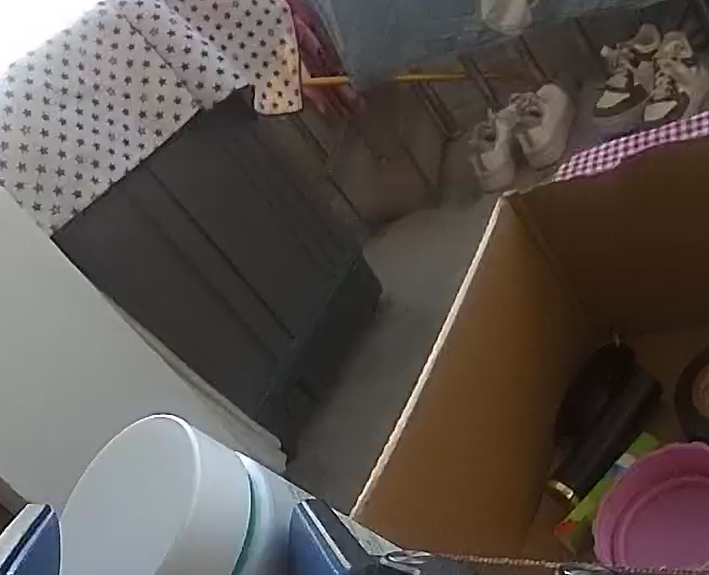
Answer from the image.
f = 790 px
- the spot at (15, 154)/the spot at (554, 363) closer to camera: The spot at (554, 363).
- the spot at (113, 348)-the spot at (600, 48) closer to camera: The spot at (113, 348).
- sensor-to-spot at (314, 565) distance: 4.6 in.
- farther target (the spot at (337, 349), the spot at (655, 417)): The spot at (337, 349).
- dist the spot at (337, 349) to the spot at (15, 154): 26.3 in.
- the spot at (655, 417)–the spot at (600, 48) distance: 56.5 in.
